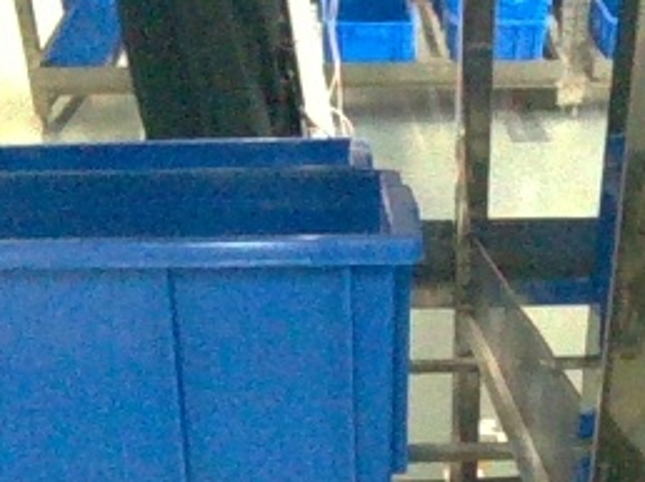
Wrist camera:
The distance between the lens and the spot at (291, 330) is 22.6 in.
A string stretched from the spot at (291, 330) to the spot at (613, 255) would measure 7.4 in.
The distance from the spot at (411, 241) to the spot at (478, 178) is 25.4 in.
Comparing how far the spot at (188, 410) and the spot at (613, 255) are from the camera, the farther is the spot at (188, 410).
Out of the spot at (411, 241) and the spot at (478, 178), the one further from the camera is the spot at (478, 178).
The estimated depth of the spot at (8, 343) from the camera is 22.8 in.
